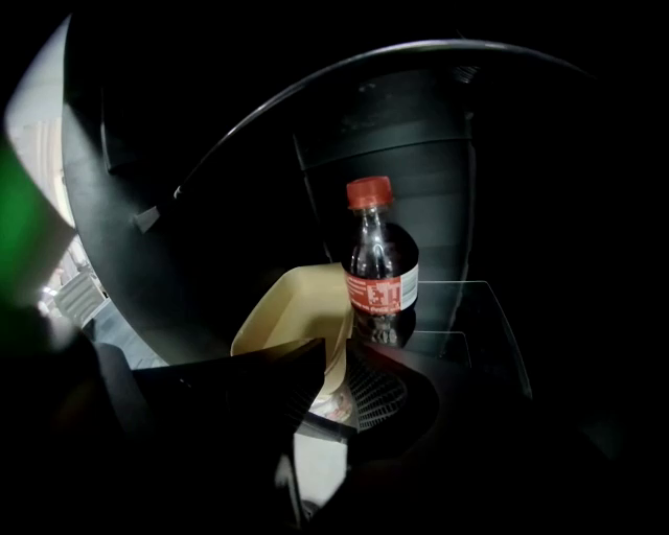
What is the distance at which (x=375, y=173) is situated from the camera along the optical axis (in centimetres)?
23.3

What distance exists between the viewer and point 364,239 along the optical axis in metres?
0.105

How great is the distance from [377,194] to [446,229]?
20.8 cm

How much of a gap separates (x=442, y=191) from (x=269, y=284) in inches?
11.76

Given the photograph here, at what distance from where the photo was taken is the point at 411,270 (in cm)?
10.4

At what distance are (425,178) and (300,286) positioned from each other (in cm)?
26.2

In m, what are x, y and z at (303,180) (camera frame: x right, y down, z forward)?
(-0.060, -0.161, 0.278)

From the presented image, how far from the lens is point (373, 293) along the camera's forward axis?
10.9 cm

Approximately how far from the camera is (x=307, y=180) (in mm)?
278

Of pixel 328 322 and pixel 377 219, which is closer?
pixel 377 219

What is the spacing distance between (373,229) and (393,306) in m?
0.058

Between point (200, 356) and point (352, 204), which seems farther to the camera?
point (200, 356)

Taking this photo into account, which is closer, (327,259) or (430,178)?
(430,178)

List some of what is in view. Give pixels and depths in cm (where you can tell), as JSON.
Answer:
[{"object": "glass shelf", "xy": [476, 308]}, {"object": "bottle", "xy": [377, 261], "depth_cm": 10.4}, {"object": "container", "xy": [279, 312], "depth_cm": 21.4}]

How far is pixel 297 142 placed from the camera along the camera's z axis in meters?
0.245

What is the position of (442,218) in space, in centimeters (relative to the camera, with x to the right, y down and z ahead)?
(17.4, -7.4, 22.2)

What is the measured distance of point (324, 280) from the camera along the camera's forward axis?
0.238 metres

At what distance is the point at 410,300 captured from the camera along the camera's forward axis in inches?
4.41
